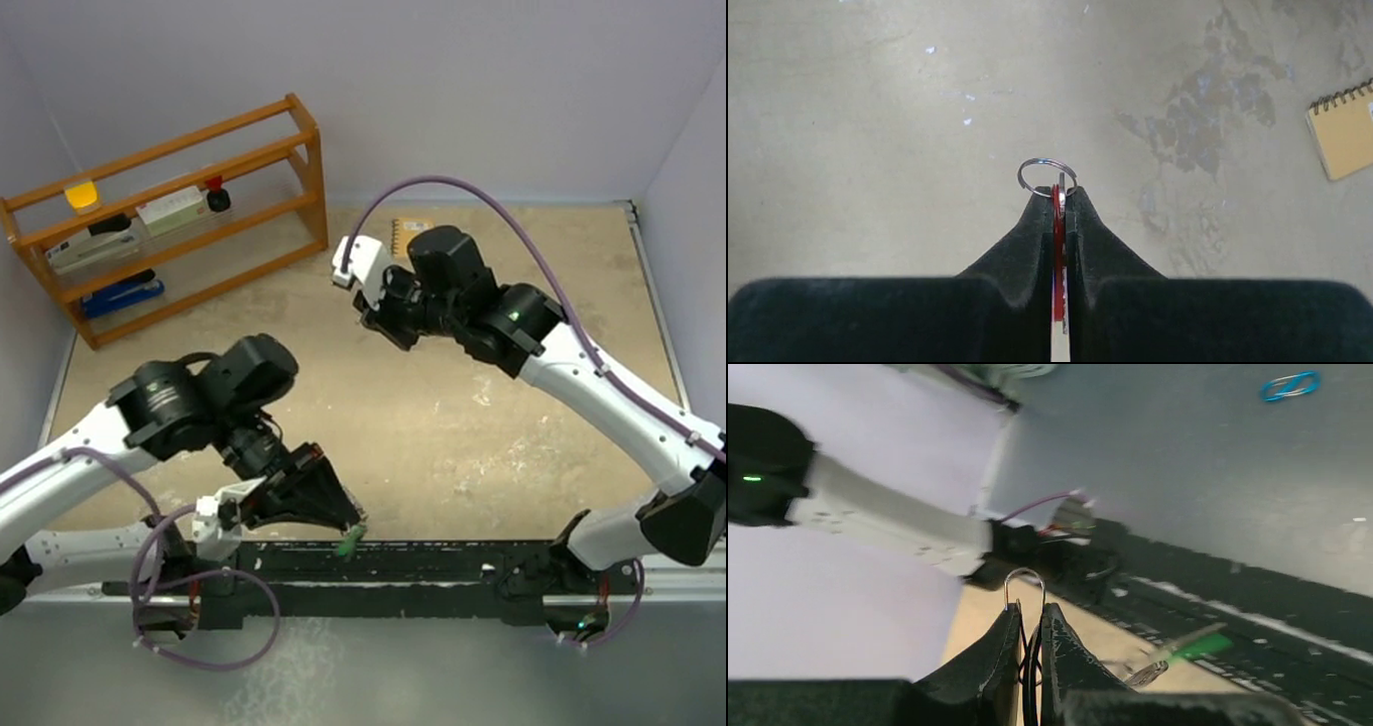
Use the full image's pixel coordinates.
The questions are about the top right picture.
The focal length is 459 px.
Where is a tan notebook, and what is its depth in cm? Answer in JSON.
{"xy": [1353, 130], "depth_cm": 48.6}
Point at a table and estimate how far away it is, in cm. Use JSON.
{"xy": [858, 93], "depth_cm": 39.2}
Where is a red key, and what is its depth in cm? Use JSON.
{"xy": [1059, 210], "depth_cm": 11.9}
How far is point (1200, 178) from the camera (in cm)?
45.4
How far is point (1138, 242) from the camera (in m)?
0.43
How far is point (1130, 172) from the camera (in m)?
0.44
